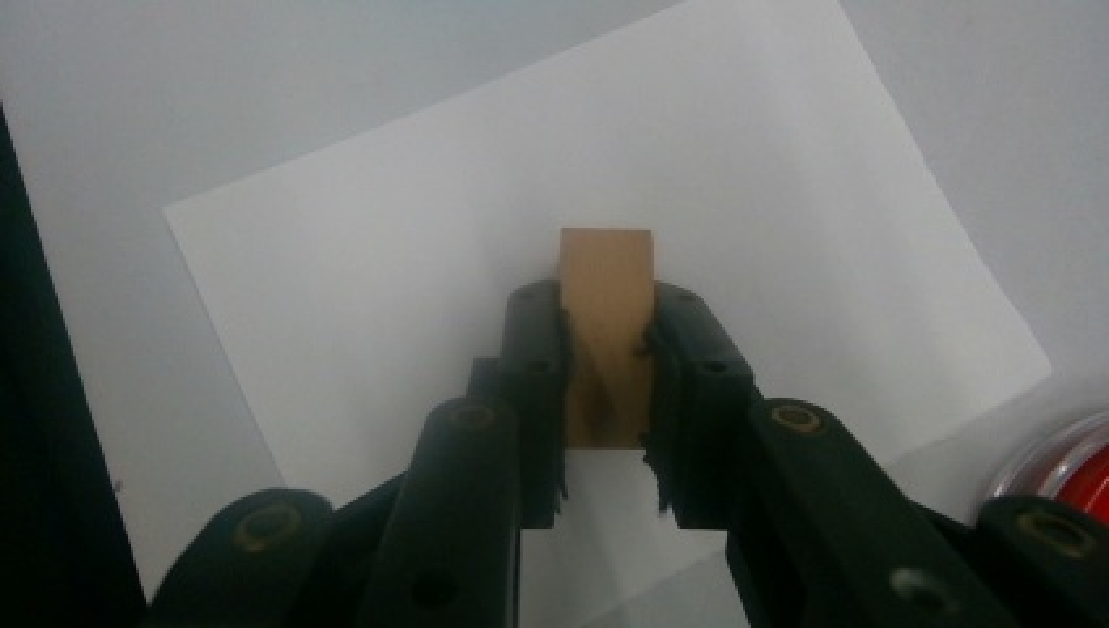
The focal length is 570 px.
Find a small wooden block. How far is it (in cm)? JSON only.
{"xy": [605, 268], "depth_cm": 9.1}
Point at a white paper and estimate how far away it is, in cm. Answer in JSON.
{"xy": [710, 132], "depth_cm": 12.0}
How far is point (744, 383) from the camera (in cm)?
7.3
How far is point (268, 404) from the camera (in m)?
0.11
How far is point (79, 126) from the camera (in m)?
0.11
